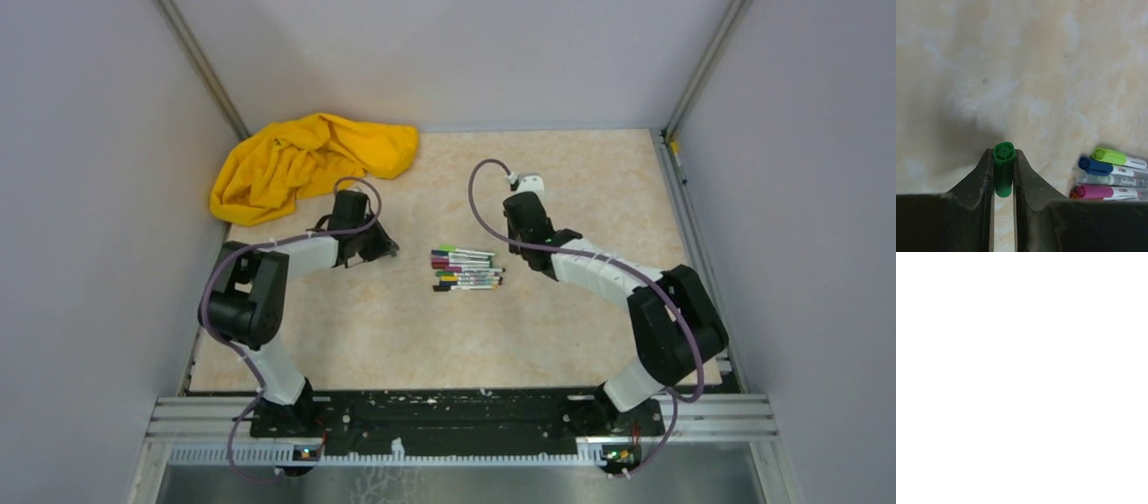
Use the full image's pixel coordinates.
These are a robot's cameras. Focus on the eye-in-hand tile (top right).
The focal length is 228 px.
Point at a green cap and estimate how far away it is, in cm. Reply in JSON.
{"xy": [1003, 176], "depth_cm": 13.1}
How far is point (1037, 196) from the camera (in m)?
0.075
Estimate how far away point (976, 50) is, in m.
0.126
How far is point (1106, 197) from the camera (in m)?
0.214
